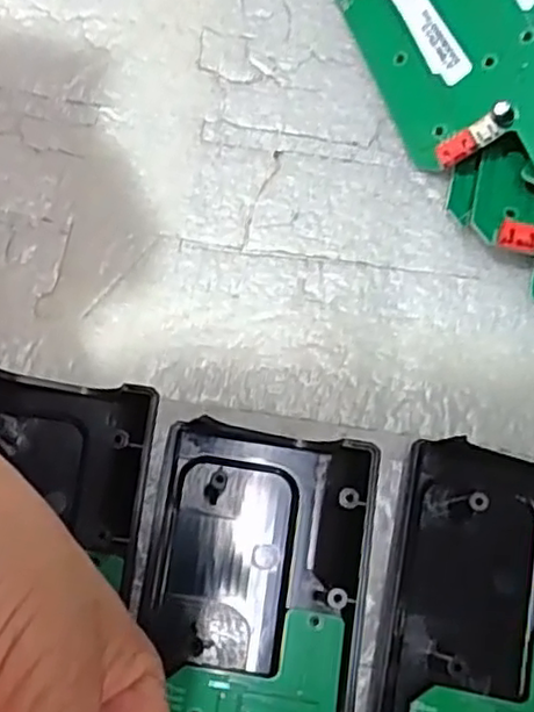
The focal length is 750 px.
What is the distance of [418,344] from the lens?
0.913 feet

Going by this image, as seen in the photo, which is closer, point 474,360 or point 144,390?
point 144,390

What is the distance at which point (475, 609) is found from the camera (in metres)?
0.250

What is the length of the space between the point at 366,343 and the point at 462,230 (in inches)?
2.26

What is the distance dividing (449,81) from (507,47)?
0.022 m

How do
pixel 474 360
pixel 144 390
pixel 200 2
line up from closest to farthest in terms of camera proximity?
pixel 144 390 < pixel 474 360 < pixel 200 2

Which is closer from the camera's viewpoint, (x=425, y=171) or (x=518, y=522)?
(x=518, y=522)

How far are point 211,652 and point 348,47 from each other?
0.775ft

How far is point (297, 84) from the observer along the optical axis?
0.999ft

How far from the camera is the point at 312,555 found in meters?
0.248

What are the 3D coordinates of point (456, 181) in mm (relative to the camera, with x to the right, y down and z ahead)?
(71, -65, 295)

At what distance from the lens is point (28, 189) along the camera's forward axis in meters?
0.281

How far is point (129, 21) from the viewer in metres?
0.307

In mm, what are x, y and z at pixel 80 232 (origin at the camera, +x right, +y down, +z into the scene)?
(-70, -46, 278)

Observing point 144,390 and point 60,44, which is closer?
point 144,390

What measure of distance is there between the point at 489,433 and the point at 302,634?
9.6cm

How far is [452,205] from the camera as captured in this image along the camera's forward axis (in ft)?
0.960

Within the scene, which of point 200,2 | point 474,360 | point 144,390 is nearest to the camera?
point 144,390

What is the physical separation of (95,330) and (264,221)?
0.075 meters

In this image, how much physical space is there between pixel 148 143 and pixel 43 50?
0.059 meters

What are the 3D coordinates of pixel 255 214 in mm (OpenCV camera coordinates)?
(-5, -53, 286)

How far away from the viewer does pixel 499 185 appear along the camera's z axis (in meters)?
0.288

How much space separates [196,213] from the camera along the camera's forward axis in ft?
0.930
